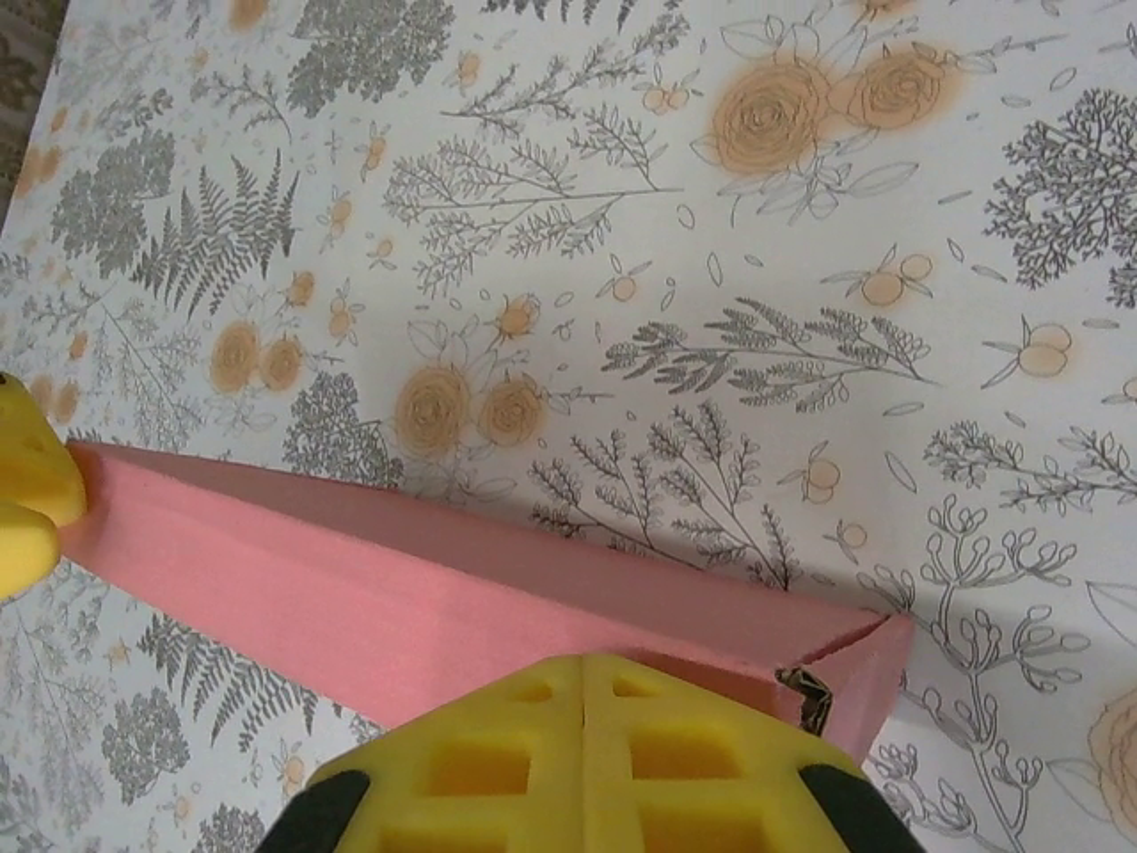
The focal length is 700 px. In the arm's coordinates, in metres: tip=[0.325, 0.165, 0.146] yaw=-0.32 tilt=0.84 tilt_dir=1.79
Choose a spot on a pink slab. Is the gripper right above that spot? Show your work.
Pink slab: at (388, 599)
Spot straight below the gripper: (801, 639)
Offset right in the picture: about -0.038 m
Offset up in the picture: about 0.013 m
Picture right, in the arm's axes = (cos(yaw), sin(yaw)) = (cos(-0.32), sin(-0.32)) = (0.949, -0.315)
Picture up, in the arm's axes = (-sin(yaw), cos(yaw)) = (0.315, 0.949)
Move = offset right * picture right + offset up * picture up = -0.038 * (0.949, -0.315) + 0.013 * (0.315, 0.949) = (-0.032, 0.024) m
New position = tip + move = (0.325, 0.165) + (-0.032, 0.024) = (0.293, 0.189) m
Distance to move = sqrt((-0.032)^2 + 0.024^2) = 0.040 m
Lined up (within 0.02 m)? 0.040 >= 0.02, so no
